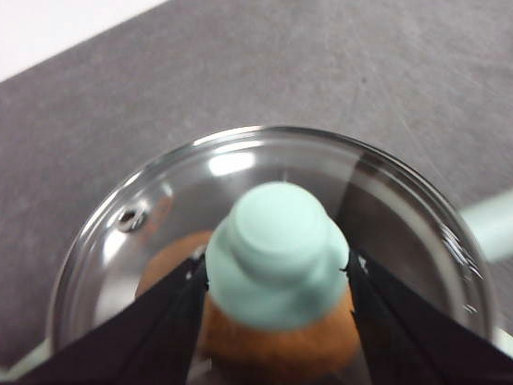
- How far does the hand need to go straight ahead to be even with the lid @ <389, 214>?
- 62 mm.
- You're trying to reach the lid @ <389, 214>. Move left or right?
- Right.
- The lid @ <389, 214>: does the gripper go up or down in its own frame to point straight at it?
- Down.
